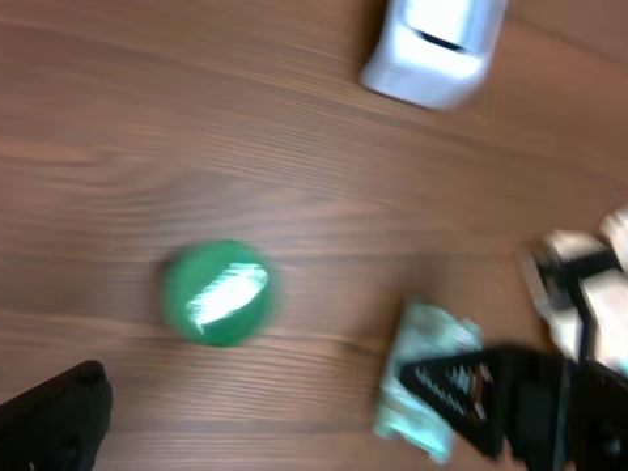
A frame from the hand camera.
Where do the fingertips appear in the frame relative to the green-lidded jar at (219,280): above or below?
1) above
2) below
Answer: 2) below
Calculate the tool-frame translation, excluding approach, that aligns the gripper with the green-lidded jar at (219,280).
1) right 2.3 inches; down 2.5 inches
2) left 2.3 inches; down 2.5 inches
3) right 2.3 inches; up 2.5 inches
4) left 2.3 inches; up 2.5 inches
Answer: 2) left 2.3 inches; down 2.5 inches
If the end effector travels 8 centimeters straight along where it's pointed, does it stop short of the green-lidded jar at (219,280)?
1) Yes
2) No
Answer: 1) Yes
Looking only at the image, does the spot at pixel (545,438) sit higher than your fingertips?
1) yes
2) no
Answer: 2) no
